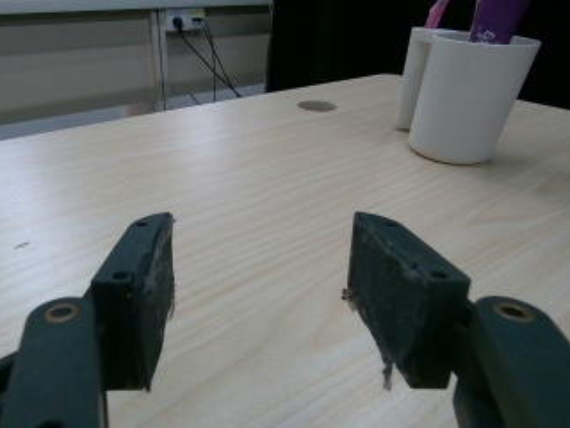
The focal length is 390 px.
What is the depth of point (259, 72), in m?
1.876
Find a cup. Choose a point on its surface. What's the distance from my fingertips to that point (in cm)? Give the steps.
Where the fingertips would meet: pixel (264, 239), depth: about 11.4 cm
Cup: pixel (474, 74), depth: about 29.1 cm
Ahead = object depth - fingertip depth = 29.1 - 11.4 = 17.7 cm
Right of the fingertips: about 17.5 cm
Down from the fingertips: about -11.4 cm
Total distance = sqrt(ahead^2 + right^2 + down^2) = sqrt(17.7^2 + 17.5^2 + (-11.4)^2) = 27.4 cm
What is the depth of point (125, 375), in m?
0.075
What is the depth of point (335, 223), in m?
0.254
